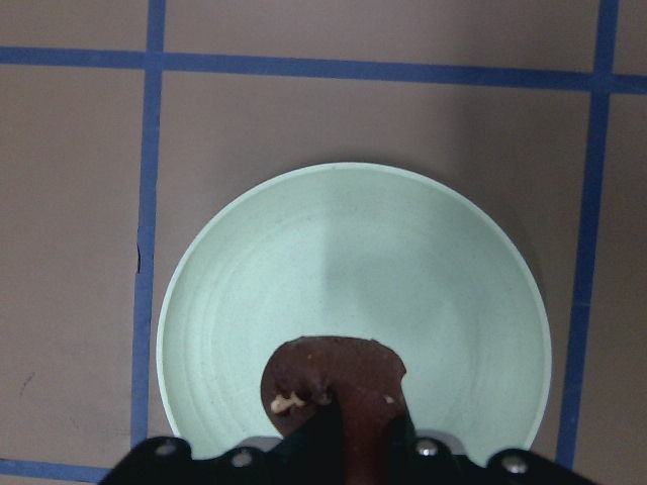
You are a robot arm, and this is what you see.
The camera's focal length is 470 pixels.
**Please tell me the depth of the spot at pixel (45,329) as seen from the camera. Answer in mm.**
273 mm

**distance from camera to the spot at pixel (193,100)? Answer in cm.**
25.8 cm

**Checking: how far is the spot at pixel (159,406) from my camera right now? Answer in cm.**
27.1 cm

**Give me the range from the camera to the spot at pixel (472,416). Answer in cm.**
25.2 cm

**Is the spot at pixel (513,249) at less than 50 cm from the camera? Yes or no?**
Yes

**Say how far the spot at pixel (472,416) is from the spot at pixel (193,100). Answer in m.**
0.229 m

